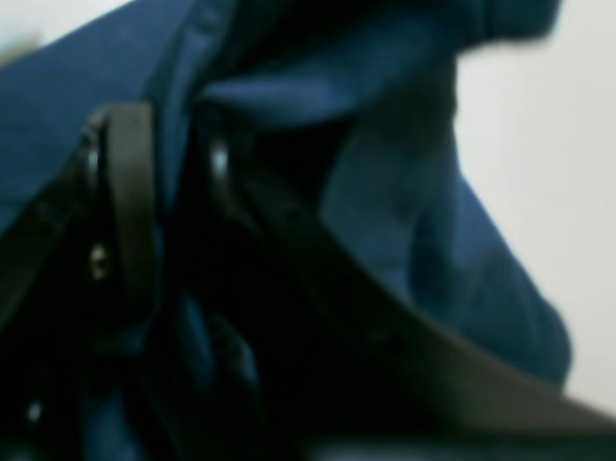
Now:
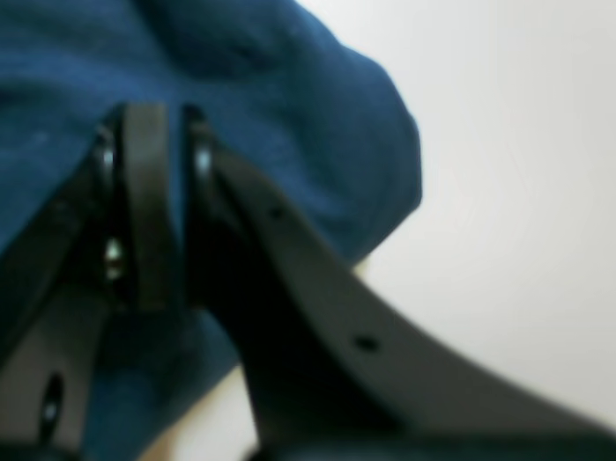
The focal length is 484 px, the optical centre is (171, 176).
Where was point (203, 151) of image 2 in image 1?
on the gripper
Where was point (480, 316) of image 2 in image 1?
hidden
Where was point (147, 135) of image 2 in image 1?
moved
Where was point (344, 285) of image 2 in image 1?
on the gripper
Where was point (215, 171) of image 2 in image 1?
on the gripper
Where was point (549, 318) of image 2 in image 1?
out of view
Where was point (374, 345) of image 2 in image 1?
on the gripper
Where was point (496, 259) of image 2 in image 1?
out of view
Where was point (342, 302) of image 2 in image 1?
on the gripper
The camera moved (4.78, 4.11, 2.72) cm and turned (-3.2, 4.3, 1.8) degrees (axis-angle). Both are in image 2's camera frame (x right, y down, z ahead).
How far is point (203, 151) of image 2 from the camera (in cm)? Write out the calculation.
Same point in image 1: it moves with the camera, so can't triangulate
Depth by eye ~ 9.6 cm
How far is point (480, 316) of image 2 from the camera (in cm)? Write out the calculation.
Same point in image 1: hidden, so can't triangulate
Depth by eye ~ 17.8 cm
